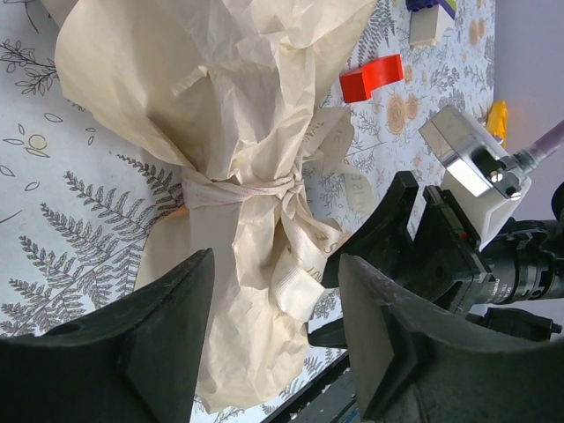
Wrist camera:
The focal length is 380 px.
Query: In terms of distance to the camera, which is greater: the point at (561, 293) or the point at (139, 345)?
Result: the point at (561, 293)
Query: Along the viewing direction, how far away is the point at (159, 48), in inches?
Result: about 6.7 inches
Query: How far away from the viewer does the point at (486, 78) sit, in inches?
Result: about 25.6 inches
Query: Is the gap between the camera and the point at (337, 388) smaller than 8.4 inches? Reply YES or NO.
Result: NO
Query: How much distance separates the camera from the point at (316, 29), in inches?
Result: about 6.9 inches
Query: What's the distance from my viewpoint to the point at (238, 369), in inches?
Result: about 8.4 inches
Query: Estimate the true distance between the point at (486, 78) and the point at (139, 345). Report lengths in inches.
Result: about 29.0 inches
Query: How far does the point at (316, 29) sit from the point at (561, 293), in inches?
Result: about 9.1 inches
